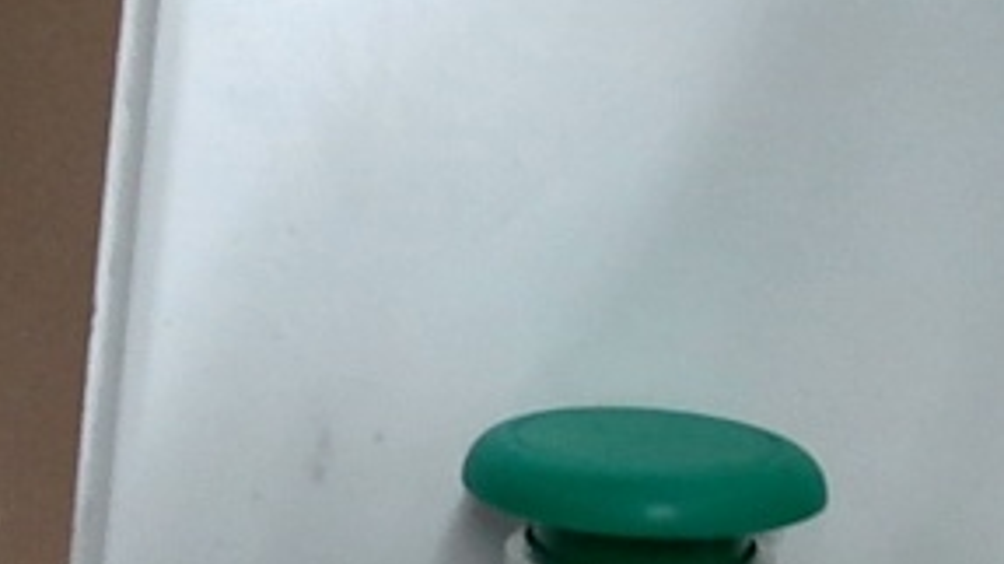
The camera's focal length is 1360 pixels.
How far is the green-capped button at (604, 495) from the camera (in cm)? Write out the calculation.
Actual size ≈ 3.5 cm
Opposite edges: (477, 495), (823, 495)
Apparent size = 823 − 477 = 346 px
Depth = focal length × actual size / apparent size = 1360 × 3.5 / 346 = 13.8 cm
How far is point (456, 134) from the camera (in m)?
0.16
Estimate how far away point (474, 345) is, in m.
0.16
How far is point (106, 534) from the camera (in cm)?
15.8
